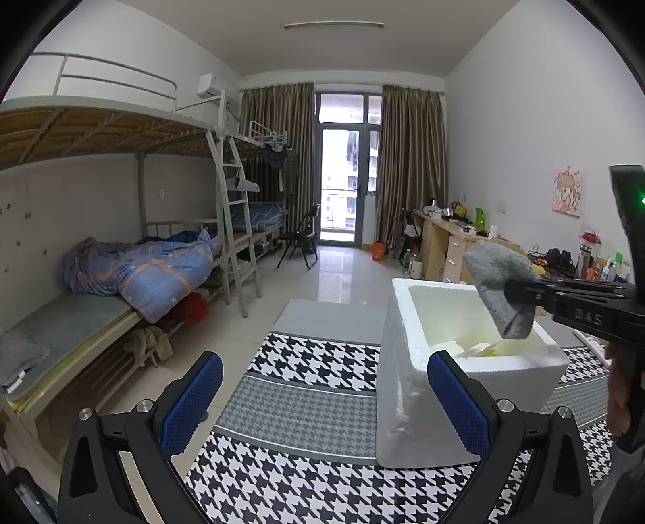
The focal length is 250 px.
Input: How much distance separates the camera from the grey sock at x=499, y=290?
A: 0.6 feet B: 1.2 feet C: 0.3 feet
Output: A
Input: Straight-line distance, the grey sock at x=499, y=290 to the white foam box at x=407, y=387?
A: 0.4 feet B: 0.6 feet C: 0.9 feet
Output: A
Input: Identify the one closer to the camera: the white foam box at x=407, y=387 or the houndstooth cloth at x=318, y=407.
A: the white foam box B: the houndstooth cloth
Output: A
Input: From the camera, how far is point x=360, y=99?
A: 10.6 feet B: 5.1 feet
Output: A
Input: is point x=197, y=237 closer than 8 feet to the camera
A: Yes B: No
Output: A
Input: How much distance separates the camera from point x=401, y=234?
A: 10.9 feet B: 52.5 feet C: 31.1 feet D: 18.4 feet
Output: A
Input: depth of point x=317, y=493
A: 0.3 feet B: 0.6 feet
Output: B
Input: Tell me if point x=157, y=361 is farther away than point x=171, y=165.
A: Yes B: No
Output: B
